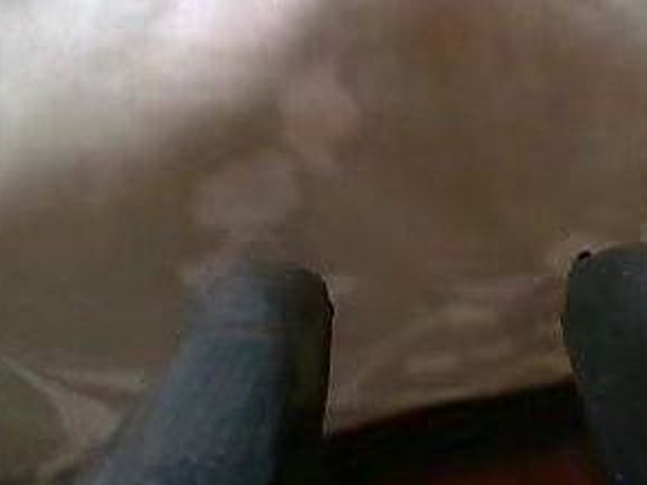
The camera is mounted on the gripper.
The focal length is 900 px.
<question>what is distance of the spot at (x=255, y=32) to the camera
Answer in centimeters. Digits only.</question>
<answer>13.4</answer>
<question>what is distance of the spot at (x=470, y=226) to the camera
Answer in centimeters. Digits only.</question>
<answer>15.6</answer>
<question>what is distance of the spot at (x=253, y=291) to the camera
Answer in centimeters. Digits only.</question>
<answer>9.1</answer>
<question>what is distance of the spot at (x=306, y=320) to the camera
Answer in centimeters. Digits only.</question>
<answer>8.8</answer>
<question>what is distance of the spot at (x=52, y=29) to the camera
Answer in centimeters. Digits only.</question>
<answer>14.0</answer>
